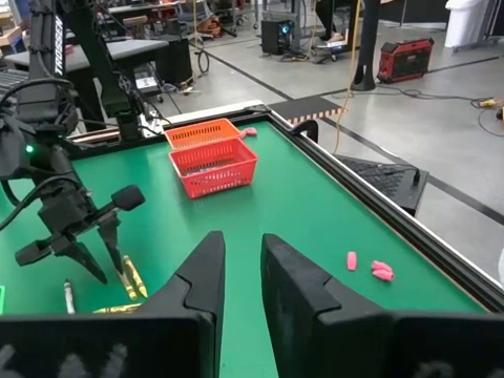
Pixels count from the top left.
1. For the yellow crayon seen at x=140, y=285, what's the left/right correction for the gripper?
108 mm to the left
2. How much approach distance remains between the fingertips and the yellow crayon seen at x=140, y=285?
roughly 296 mm
3. Am I supposed to move up or down in my camera frame to point at the yellow crayon seen at x=140, y=285?
down
